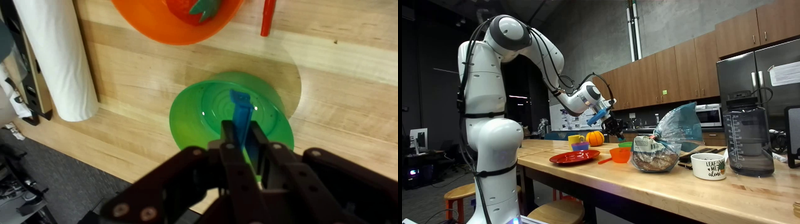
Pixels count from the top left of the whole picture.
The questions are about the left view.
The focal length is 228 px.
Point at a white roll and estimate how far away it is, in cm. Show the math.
Pixel: (59, 62)
Opposite edges: (38, 64), (83, 46)
Apparent size = √((83 − 38)² + (64 − 46)²) = 48 px
True size ≈ 6.3 cm
Distance = focal length × true size / apparent size = 228 × 6.3 / 48 = 29.9 cm
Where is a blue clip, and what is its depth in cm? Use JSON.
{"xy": [241, 108], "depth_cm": 14.9}
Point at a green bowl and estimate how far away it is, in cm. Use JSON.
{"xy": [191, 115], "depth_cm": 26.7}
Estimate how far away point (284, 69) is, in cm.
21.2
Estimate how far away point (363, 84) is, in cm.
19.2
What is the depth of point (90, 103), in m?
0.331
